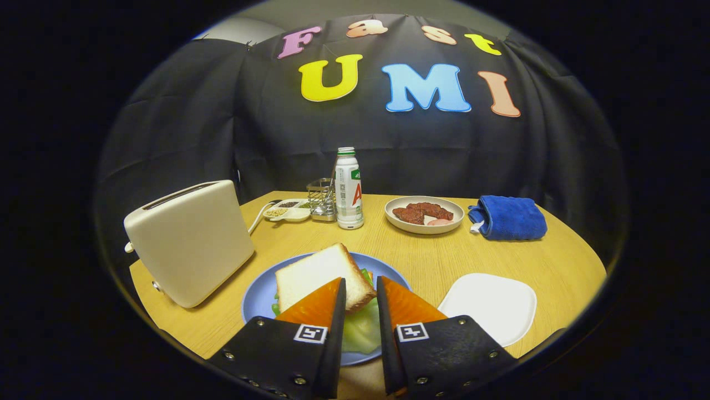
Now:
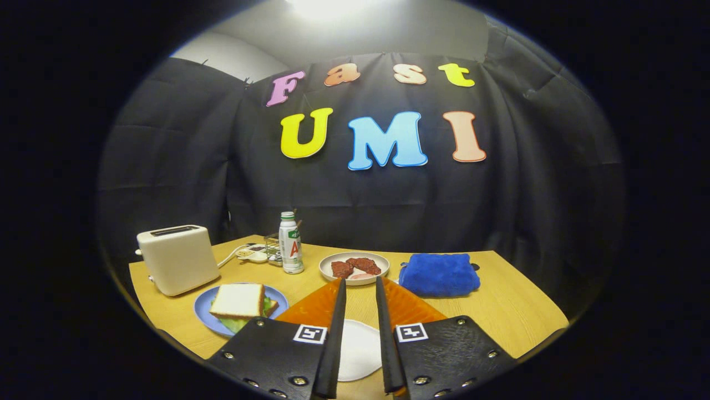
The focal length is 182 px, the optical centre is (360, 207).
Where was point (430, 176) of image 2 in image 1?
[473, 124]
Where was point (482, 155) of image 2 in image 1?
[517, 113]
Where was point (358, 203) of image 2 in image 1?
[400, 147]
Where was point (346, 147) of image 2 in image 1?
[382, 90]
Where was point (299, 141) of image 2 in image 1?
[325, 84]
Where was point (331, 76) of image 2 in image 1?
[354, 30]
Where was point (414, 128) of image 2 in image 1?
[454, 78]
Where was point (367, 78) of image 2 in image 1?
[395, 33]
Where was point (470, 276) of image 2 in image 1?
[543, 219]
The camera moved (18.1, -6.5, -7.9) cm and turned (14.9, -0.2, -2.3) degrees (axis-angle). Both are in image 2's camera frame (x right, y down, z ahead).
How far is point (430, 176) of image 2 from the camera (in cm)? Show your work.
Same point in image 1: (473, 124)
Lens distortion: too large to triangulate
Estimated depth ~ 72.0 cm
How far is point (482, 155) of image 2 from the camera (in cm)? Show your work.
Same point in image 1: (517, 113)
Lens distortion: too large to triangulate
Estimated depth ~ 65.5 cm
